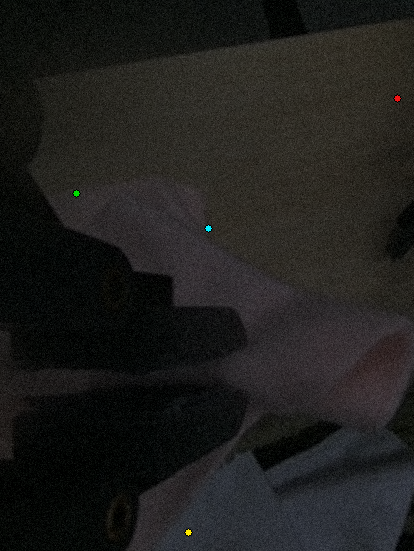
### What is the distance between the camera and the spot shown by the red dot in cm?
35.2cm.

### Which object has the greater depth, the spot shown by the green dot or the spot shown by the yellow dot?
The spot shown by the green dot.

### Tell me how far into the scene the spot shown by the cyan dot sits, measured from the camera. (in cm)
29.6cm.

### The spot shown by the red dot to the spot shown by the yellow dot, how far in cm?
28.9cm.

